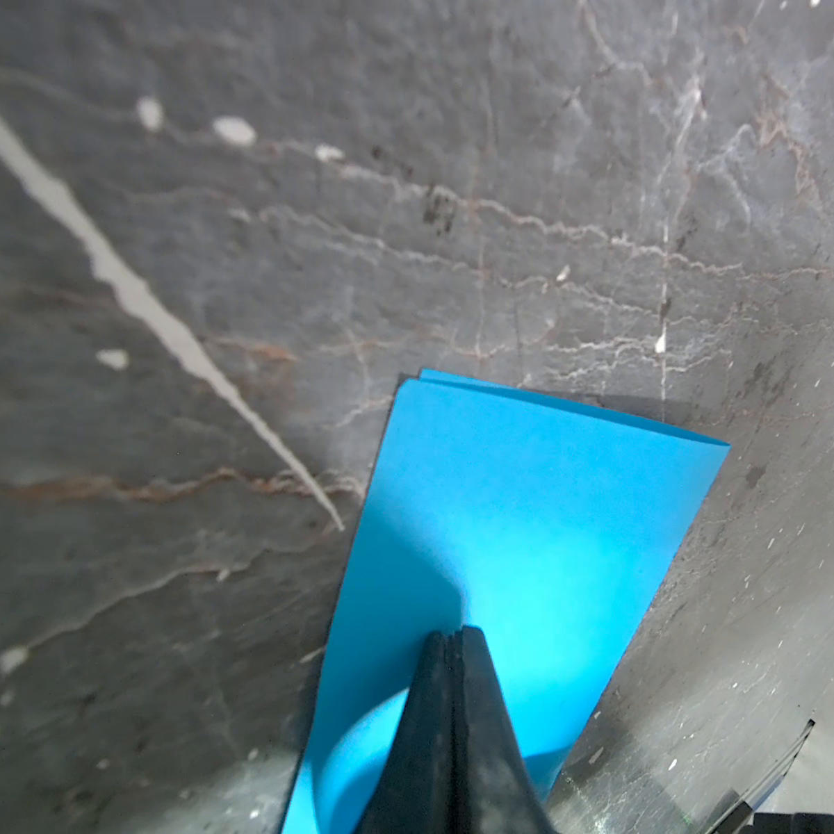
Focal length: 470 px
Prompt: my fingertips and the bright blue paper sheet at (x=536, y=499): how far apart? I need it in cm. Just the number.
Response: 3.6

